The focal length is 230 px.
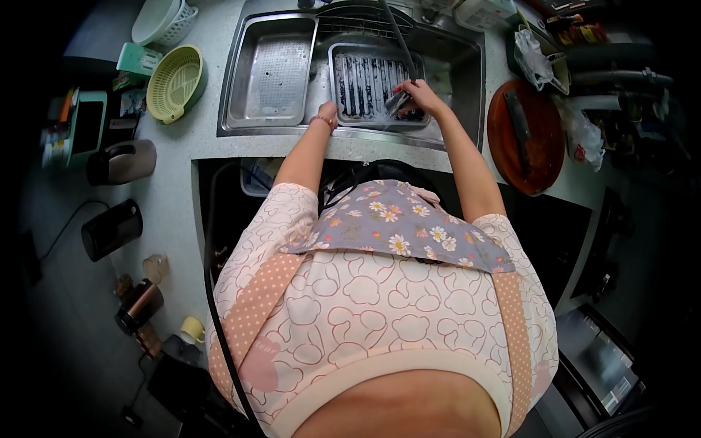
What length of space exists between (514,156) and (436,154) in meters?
0.27

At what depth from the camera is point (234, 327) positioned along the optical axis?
138 mm

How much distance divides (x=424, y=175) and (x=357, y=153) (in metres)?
0.18

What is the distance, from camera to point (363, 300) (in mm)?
178

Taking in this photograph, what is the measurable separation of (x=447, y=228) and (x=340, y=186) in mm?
280

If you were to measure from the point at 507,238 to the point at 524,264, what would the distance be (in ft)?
0.16

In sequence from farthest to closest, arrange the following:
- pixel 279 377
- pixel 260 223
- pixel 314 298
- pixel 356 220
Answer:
pixel 260 223, pixel 356 220, pixel 314 298, pixel 279 377

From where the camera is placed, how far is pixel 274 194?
0.31 m

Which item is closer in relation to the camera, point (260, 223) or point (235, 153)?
point (260, 223)

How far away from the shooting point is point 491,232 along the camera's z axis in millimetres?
303

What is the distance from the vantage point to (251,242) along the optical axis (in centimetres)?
22.2

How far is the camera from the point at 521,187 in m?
0.61

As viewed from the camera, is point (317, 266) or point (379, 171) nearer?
point (317, 266)

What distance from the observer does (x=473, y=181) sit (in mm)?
355

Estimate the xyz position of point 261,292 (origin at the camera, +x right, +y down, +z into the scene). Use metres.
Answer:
(-0.080, 0.053, 0.161)

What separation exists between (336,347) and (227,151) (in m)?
0.58

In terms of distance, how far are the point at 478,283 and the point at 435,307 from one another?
5.3cm

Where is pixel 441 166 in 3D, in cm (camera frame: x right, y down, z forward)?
(22.5, -16.6, 59.1)

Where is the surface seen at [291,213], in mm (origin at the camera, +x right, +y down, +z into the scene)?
(-90, -15, 277)

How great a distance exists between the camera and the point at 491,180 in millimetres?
349

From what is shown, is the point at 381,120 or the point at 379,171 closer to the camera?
the point at 379,171

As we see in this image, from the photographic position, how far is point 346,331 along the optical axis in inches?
6.34

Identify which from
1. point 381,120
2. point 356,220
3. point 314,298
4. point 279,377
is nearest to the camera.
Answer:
point 279,377
